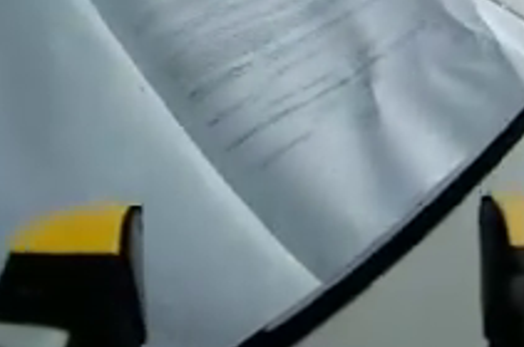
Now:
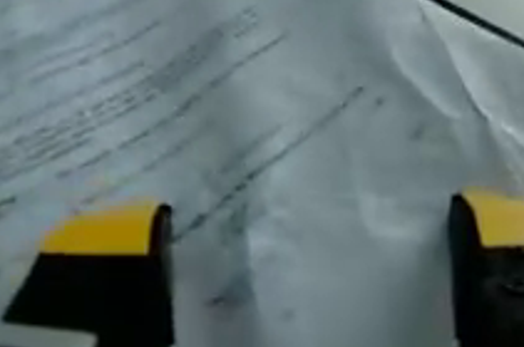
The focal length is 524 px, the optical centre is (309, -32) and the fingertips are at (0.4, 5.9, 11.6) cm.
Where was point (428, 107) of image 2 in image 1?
[466, 30]
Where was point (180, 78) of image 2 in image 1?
[324, 10]
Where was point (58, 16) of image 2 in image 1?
out of view
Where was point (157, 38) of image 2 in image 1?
out of view
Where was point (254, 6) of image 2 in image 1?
out of view
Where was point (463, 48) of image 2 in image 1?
[483, 8]
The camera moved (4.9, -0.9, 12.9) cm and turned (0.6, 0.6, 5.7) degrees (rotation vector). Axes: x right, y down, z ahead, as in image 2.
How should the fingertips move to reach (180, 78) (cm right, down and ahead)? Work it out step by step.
Same point in image 1: (324, 10)
Lens distortion: small
Without the rotation = (324, 10) rotated by (-0.6, -0.6, -5.7) degrees = (323, 14)
Shift in x = 323 − 180 = 143 px
Pixels from centre = 323 − 309 = 14 px
Depth = (focal length × move right − pixels from centre × move ahead) ÷ shift = (524 × 4.9 − 14 × 12.9) ÷ 143 = (2567.6 − 180.6) ÷ 143 = 2387 ÷ 143 = 16.7 cm
Right of the camera ≈ -4.3 cm
Down from the camera ≈ 3.6 cm
From the fingertips = (right, down, depth) − fingertips = (-4.3, 3.6, 16.7) − (0.4, 5.9, 11.6) = (-4.7, -2.3, 5.1) cm
Between the fingers? no
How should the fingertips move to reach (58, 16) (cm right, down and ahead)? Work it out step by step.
Same point in image 1: out of view, so can't triangulate
Depth ≈ 18.6 cm
Right of the camera ≈ -9.7 cm
Down from the camera ≈ 1.9 cm
From the fingertips = (right, down, depth) − fingertips = (-9.7, 1.9, 18.6) − (0.4, 5.9, 11.6) = (-10.1, -4.0, 7.0) cm
Between the fingers? no
